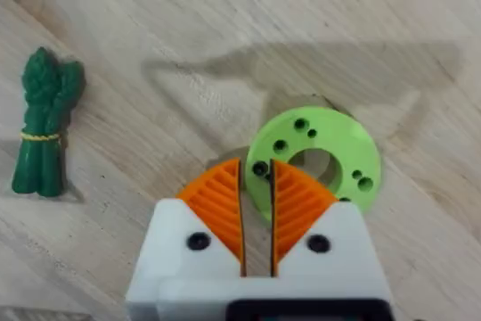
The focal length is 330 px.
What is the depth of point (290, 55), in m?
0.22
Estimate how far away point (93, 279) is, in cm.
25.8
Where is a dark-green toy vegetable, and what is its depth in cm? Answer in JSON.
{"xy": [44, 125], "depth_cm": 21.4}
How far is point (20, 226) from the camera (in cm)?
25.1
